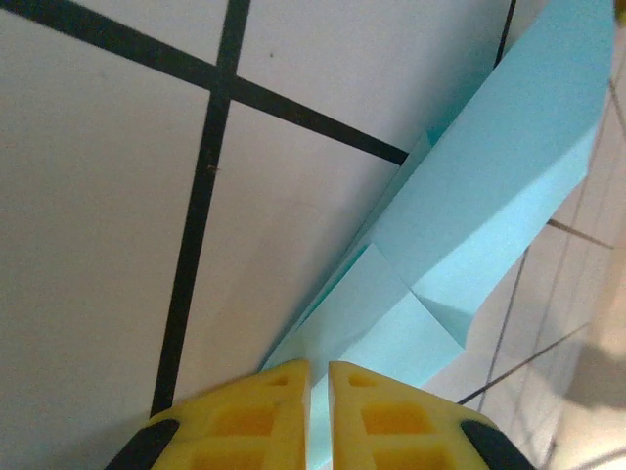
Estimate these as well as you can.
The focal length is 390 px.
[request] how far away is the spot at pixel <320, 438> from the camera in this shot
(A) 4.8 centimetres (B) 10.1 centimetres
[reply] B
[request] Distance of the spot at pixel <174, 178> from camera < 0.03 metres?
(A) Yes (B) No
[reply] B
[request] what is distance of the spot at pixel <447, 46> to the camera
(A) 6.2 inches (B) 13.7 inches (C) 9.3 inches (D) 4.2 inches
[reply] D
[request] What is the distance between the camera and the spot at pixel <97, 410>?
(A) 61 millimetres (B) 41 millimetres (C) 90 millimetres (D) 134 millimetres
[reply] A
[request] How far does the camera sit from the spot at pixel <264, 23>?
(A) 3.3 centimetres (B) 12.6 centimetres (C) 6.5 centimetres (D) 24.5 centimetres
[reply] C
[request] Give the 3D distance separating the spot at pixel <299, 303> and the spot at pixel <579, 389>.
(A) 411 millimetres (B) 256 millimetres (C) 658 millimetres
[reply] C
